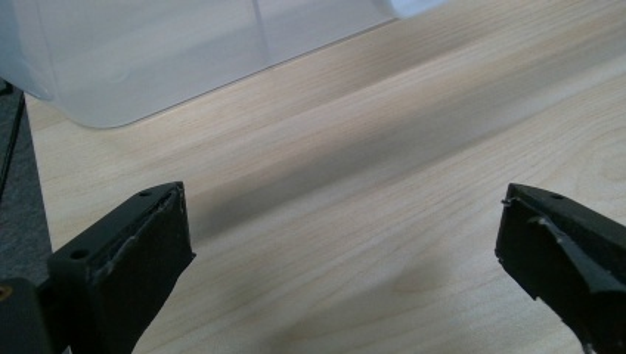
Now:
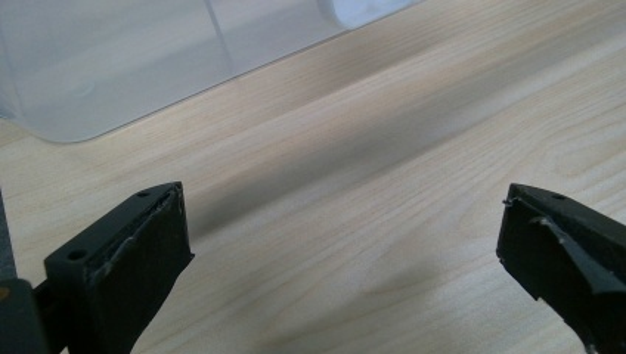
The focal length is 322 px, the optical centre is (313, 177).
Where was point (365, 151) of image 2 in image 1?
[402, 146]
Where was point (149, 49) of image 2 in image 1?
[184, 36]
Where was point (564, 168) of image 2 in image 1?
[613, 172]
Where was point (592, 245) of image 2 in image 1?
on the gripper
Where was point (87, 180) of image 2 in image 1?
[122, 166]
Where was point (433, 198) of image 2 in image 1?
[472, 197]
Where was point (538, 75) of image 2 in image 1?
[586, 73]
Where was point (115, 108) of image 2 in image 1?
[150, 94]
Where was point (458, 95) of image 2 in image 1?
[500, 91]
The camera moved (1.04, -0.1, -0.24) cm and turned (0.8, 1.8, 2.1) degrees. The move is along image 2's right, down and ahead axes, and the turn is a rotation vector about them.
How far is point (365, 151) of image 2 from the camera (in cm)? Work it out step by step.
In image 1: (402, 146)
Lens distortion: small
Without the rotation = (402, 146) rotated by (-0.8, -1.8, -2.1) degrees = (390, 148)
Disparity in x = 390 − 365 = 25 px
Pixels from centre = 390 − 313 = 77 px
Depth = (focal length × move right − pixels from centre × move ahead) ÷ disparity = (322 × 1.04 − 77 × (-0.24)) ÷ 25 = (334.88 − (-18.48)) ÷ 25 = 353.36 ÷ 25 = 14.1 cm
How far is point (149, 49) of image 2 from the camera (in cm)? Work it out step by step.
In image 1: (184, 36)
Lens distortion: small
Without the rotation = (184, 36) rotated by (-0.8, -1.8, -2.1) degrees = (168, 45)
Disparity in x = 168 − 149 = 19 px
Pixels from centre = 168 − 313 = -145 px
Depth = (focal length × move right − pixels from centre × move ahead) ÷ disparity = (322 × 1.04 − (-145) × (-0.24)) ÷ 19 = (334.88 − 34.8) ÷ 19 = 300.08 ÷ 19 = 15.8 cm
